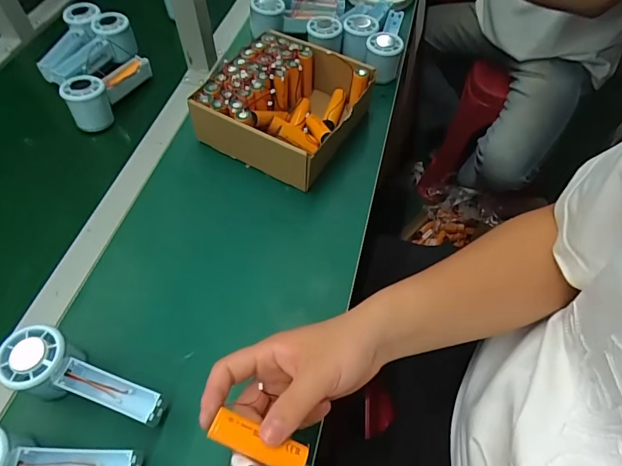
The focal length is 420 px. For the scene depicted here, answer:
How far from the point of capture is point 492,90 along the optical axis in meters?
1.213

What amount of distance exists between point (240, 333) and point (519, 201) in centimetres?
112.4

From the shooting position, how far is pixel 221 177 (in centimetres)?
57.4

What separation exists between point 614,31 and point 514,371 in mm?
1011

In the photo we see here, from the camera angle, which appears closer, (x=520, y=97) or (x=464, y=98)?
(x=520, y=97)

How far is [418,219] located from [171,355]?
96.6 centimetres

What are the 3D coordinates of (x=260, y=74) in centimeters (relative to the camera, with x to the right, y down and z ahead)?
(-6.7, -21.3, 55.9)

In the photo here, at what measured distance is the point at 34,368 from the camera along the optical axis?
1.216 ft

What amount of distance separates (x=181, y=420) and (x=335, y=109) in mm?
440

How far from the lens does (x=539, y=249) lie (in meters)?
0.399

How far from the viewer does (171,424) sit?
0.402 m

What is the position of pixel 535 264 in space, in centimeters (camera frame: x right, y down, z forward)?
(21.3, 3.0, 39.6)

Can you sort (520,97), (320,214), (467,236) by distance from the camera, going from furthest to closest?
(467,236), (520,97), (320,214)

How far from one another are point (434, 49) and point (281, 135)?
92.6 cm

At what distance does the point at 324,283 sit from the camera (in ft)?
1.593

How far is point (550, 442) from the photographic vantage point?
324 millimetres

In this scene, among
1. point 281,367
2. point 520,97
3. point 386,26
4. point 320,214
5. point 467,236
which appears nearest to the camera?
point 281,367

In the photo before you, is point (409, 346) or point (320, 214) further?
point (320, 214)

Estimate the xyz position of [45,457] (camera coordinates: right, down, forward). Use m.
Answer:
(-0.226, 0.192, 0.356)

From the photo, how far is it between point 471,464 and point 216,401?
0.753 feet

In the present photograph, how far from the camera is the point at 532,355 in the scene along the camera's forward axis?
1.290 ft

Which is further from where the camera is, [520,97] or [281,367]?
[520,97]

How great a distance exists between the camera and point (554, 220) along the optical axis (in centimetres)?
40.8
